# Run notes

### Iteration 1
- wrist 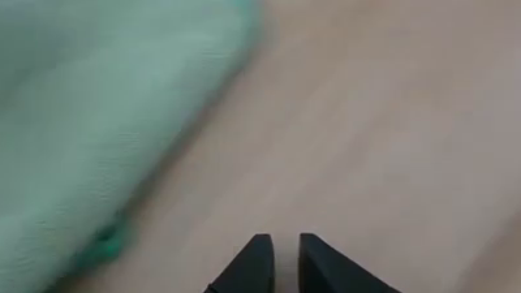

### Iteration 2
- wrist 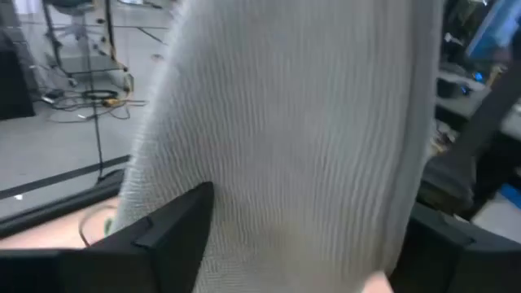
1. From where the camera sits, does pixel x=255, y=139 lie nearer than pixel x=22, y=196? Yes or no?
yes
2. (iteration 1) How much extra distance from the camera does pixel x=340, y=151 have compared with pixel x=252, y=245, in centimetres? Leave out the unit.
2.8
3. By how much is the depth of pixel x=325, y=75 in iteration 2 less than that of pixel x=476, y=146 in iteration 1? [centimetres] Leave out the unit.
3.8
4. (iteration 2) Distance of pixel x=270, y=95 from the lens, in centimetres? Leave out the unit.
9.0
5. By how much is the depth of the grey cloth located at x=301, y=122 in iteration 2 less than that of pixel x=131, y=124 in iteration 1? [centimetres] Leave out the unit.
3.5
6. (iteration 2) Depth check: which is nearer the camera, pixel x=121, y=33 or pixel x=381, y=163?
pixel x=381, y=163
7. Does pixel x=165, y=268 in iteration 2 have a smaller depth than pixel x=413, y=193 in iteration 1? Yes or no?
yes
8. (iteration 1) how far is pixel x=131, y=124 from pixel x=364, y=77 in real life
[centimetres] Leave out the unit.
7.2
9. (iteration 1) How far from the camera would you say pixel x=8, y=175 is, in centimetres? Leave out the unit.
12.1
